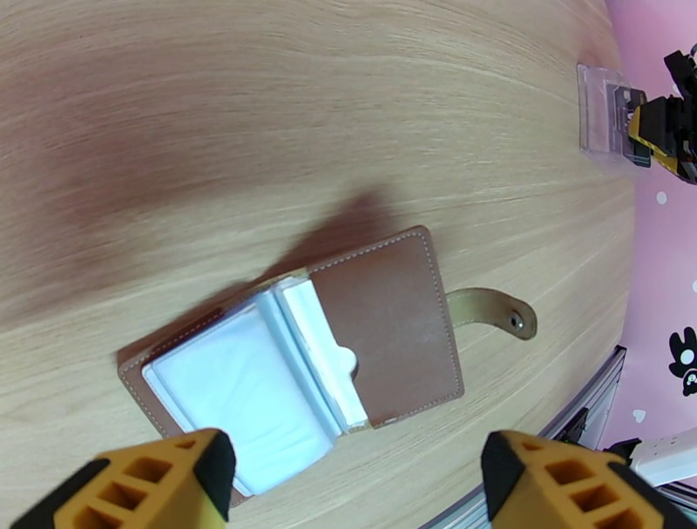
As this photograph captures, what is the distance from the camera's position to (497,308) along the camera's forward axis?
177 mm

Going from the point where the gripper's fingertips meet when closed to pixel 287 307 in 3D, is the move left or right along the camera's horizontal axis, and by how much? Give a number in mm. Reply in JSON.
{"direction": "left", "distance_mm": 32}

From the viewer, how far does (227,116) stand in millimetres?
138

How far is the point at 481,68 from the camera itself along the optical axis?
21.0 centimetres

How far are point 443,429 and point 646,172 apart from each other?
1.912 ft

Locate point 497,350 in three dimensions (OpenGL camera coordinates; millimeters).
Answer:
(115, -62, -271)

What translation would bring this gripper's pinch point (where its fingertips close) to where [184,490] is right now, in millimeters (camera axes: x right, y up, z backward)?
(-39, 2, 29)

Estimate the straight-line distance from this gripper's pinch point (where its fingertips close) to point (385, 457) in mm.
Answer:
160

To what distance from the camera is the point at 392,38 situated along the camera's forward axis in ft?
0.561

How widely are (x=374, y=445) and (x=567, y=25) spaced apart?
45.2 centimetres

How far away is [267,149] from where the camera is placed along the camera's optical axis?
0.496 ft

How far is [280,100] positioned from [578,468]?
0.173m

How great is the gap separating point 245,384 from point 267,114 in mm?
120

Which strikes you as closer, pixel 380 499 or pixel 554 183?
pixel 380 499

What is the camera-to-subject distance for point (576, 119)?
0.293m

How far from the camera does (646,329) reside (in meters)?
0.517

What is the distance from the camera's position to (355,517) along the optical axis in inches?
8.97

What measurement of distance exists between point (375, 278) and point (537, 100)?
0.732 ft

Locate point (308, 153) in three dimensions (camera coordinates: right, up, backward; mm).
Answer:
(-20, 55, -162)

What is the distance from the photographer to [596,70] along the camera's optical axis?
0.904 ft

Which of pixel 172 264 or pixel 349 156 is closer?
pixel 172 264

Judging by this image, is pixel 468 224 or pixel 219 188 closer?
pixel 219 188

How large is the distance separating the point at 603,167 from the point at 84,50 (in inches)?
19.14

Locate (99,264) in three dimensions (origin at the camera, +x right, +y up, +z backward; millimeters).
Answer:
(-103, 4, -122)

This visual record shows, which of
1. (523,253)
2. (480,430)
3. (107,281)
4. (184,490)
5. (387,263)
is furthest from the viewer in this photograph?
(480,430)

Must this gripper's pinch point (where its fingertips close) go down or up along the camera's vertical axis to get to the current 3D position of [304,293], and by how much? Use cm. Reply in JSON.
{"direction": "up", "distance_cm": 3.9}

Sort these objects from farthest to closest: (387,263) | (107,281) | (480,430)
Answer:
(480,430) → (387,263) → (107,281)
